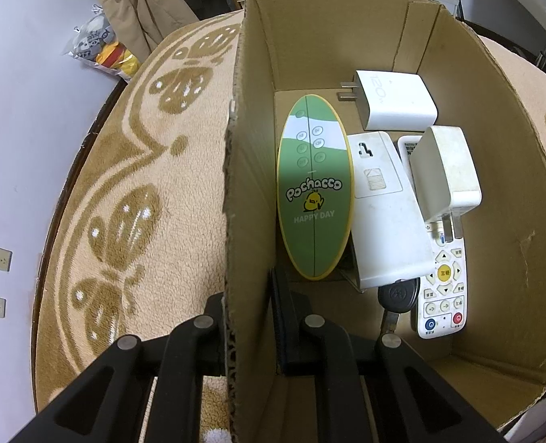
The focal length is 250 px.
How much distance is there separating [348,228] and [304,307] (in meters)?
0.06

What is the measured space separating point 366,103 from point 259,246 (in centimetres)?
13.9

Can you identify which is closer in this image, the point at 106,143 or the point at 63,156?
the point at 106,143

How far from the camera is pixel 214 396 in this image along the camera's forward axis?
0.504 feet

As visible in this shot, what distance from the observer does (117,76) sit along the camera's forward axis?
0.86 m

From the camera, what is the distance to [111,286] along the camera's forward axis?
0.20 m

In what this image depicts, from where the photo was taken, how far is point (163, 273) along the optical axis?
0.19 meters

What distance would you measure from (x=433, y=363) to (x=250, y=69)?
213mm

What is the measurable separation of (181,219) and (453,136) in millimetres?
208

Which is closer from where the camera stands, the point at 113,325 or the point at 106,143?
the point at 113,325

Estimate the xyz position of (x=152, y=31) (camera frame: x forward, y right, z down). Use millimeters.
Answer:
(663, -451, -731)

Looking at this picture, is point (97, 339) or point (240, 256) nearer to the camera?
point (240, 256)

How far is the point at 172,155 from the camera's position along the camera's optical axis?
0.23 meters

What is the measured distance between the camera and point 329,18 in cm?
12.7

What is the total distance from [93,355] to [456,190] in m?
0.33

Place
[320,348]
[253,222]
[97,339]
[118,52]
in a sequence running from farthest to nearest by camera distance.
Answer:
[118,52] → [97,339] → [253,222] → [320,348]

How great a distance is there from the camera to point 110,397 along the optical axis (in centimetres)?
4.1

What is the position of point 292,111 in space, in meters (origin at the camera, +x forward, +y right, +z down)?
(0.189, 0.017, -0.089)

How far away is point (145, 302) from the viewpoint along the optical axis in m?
0.19

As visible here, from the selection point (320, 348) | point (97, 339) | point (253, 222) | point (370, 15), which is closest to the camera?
point (320, 348)

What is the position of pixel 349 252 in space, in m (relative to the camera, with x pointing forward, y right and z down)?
(0.143, 0.046, 0.019)

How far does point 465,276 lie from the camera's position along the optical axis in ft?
0.43

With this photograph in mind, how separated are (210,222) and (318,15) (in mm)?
178
